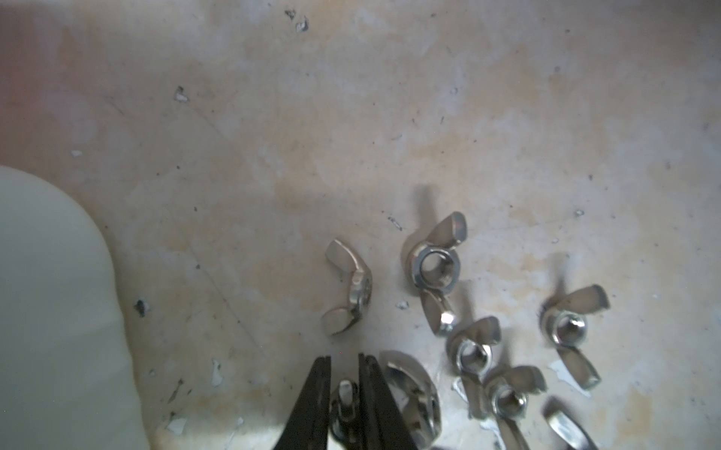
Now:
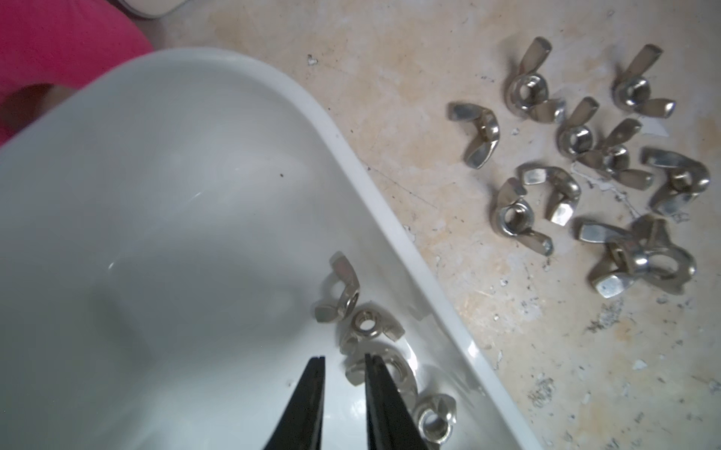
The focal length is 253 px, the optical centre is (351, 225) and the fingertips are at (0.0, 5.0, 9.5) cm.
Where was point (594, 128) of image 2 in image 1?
[497, 348]
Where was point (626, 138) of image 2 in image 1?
[528, 389]
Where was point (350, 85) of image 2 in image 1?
[217, 150]
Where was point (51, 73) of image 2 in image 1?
out of view
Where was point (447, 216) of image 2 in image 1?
[274, 373]
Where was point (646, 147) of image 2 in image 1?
[556, 398]
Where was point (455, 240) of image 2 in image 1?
[272, 406]
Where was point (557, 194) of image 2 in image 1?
[416, 411]
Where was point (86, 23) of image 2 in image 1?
out of view
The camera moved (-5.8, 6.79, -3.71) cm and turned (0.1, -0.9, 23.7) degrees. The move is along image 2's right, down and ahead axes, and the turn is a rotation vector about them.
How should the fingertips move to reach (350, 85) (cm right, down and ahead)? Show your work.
Match in image 1: (217, 150)
Lens distortion: small
With the camera's turn undone = (217, 150) rotated by (-0.1, 0.9, -23.7) degrees = (203, 210)
Parallax in x = 203 - 350 = -147 px
Pixels from centre = 203 - 351 = -148 px
Depth = (focal length * move right - pixels from centre * move ahead) / parallax = (253 * (-5.8) - (-148) * (-3.71)) / (-147) = (-1467.4 - 549.08) / (-147) = -2016.48 / (-147) = 13.7 cm
Right of the camera ~ 0.0 cm
Down from the camera ~ -7.1 cm
Offset = (right, down, depth) - fingertips = (0.0, -7.1, 13.7) - (0.0, 5.0, 9.5) = (0.0, -12.1, 4.2) cm
Would the fingertips close on that exact spot? no
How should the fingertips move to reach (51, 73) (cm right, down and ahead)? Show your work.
Match in image 1: out of view, so can't triangulate
Depth ~ 9.9 cm
Right of the camera ~ -11.8 cm
Down from the camera ~ -5.6 cm
Offset = (right, down, depth) - fingertips = (-11.8, -5.6, 9.9) - (0.0, 5.0, 9.5) = (-11.8, -10.6, 0.4) cm
Would the fingertips close on that exact spot? no
